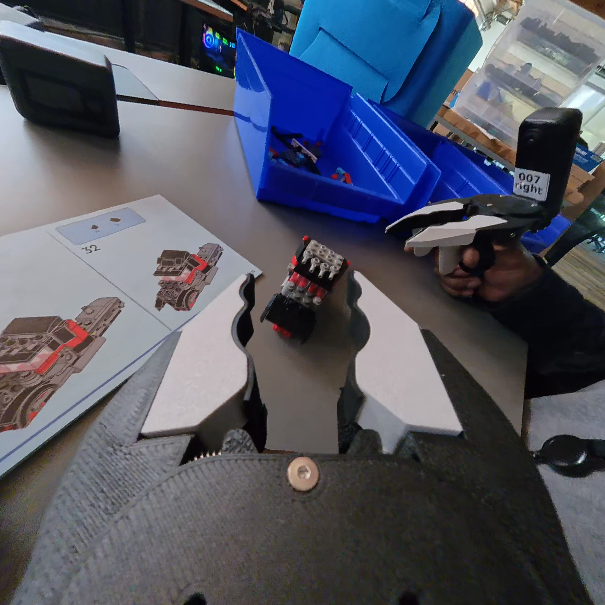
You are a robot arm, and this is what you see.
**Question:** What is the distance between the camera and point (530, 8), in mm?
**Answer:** Looks like 1098 mm.

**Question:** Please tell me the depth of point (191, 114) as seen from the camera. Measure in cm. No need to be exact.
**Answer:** Maybe 37 cm.

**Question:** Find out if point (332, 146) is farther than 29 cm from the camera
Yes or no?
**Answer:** yes

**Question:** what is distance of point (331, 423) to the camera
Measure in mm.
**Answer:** Its depth is about 174 mm.

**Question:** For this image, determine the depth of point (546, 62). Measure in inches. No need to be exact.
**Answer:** I'd estimate 45 in.

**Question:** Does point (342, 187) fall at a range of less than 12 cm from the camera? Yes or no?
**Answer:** no

